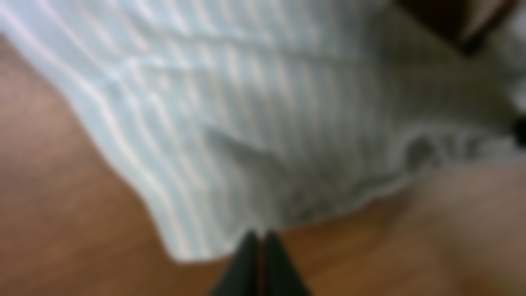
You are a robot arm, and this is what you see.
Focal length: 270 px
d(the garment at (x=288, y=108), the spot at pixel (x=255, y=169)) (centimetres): 3.7
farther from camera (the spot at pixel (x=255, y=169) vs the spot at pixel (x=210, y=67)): spot at pixel (x=255, y=169)
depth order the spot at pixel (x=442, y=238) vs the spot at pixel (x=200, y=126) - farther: spot at pixel (x=442, y=238)
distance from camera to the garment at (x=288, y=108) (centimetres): 13.5
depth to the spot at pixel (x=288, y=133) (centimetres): 14.0
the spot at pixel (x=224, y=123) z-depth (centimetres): 13.2
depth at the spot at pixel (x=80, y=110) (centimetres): 11.6
